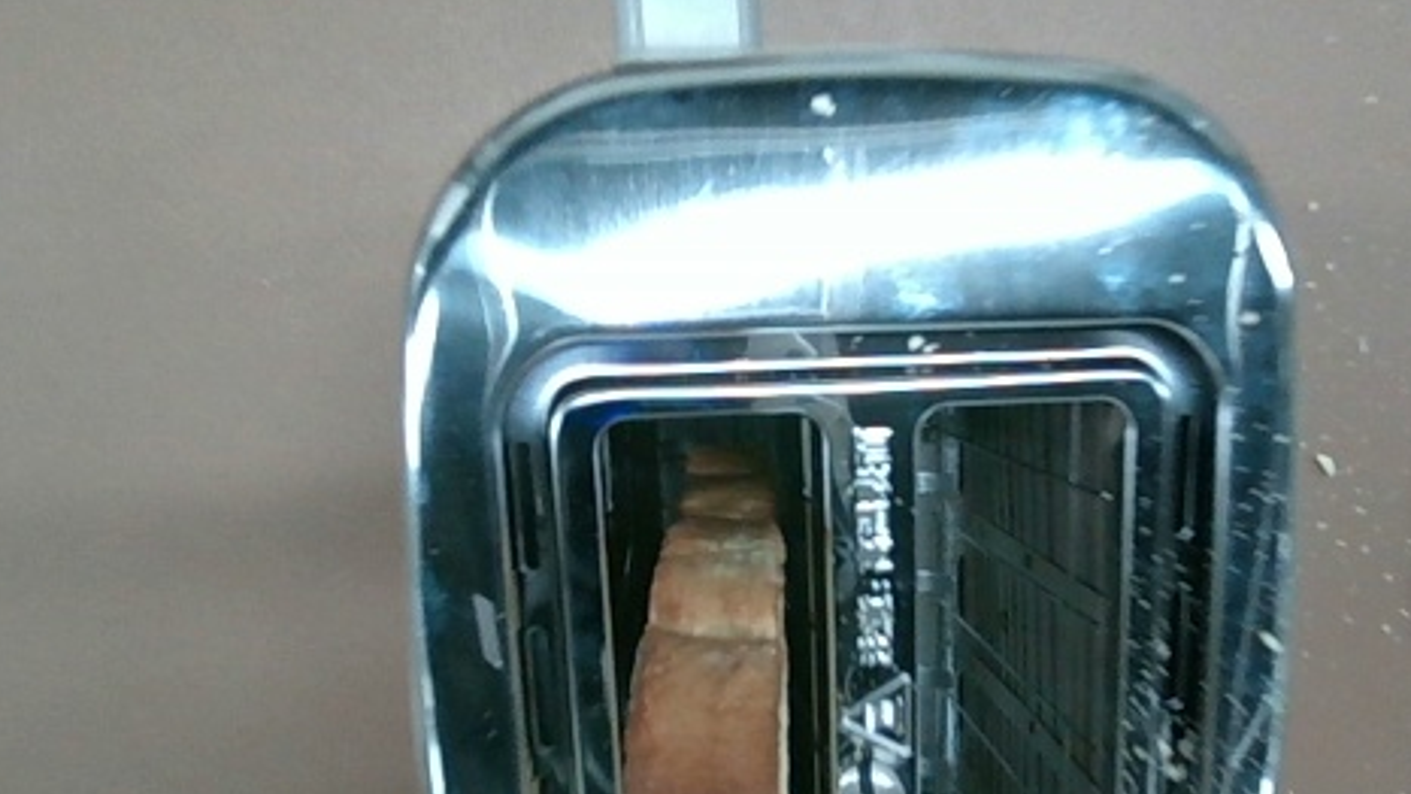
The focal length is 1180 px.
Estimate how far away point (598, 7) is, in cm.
33.8
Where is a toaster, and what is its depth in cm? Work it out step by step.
Position in the image: (973, 289)
Endpoints: (408, 513), (1286, 589)
Span in the image = √((1286 − 408)² + (589 − 513)²) = 881 px
True span ≈ 15.0 cm
Depth = focal length × true span / span in the image = 1180 × 15.0 / 881 = 20.1 cm
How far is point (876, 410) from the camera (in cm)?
18.9
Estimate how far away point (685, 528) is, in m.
0.169
